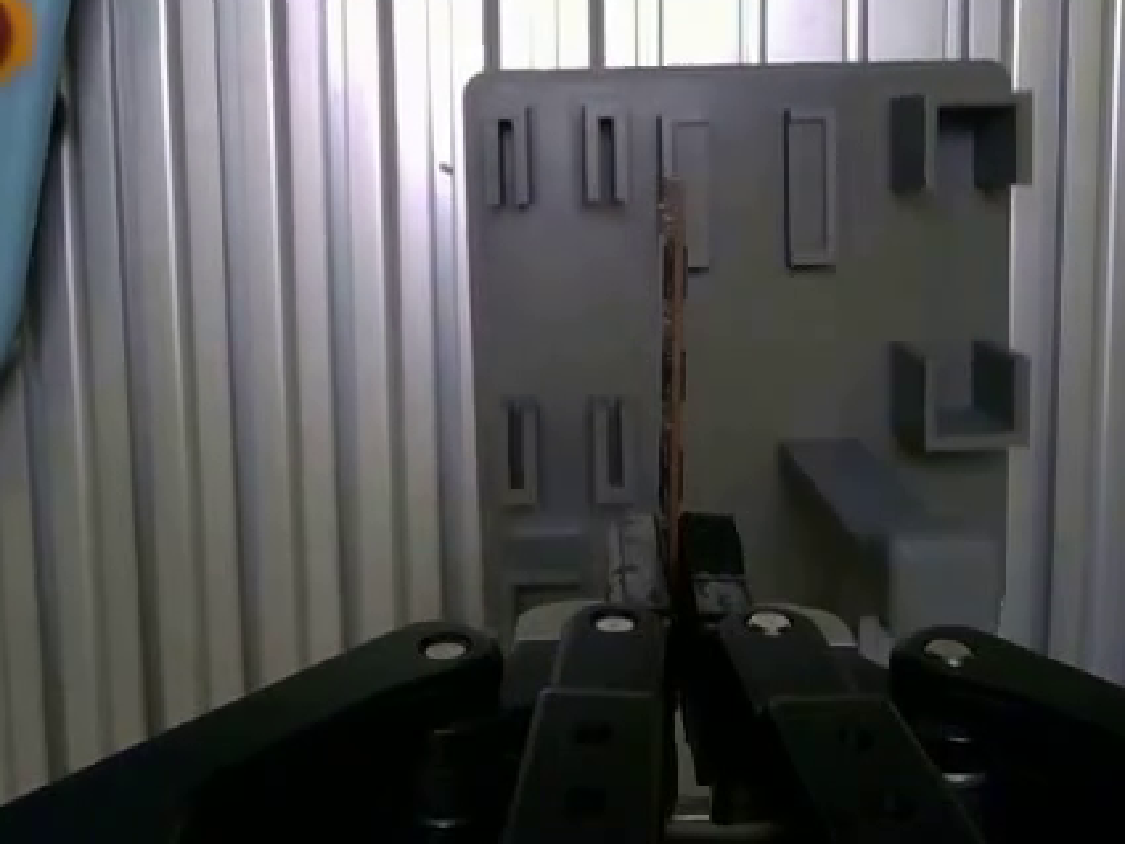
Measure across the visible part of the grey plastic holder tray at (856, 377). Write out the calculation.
Real size: about 20.0 cm
Opposite edges: (475, 347), (1004, 347)
Apparent size = 1004 - 475 = 529 px
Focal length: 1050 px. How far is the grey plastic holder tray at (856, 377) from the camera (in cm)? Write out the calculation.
Depth = focal length * real size / apparent size = 1050 * 20.0 / 529 = 39.7 cm
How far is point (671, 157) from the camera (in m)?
0.383
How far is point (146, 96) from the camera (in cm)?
39.3
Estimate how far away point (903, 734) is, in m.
0.092
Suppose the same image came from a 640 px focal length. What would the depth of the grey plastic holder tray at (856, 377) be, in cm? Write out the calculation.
Depth = focal length * real size / apparent size = 640 * 20.0 / 529 = 24.2 cm
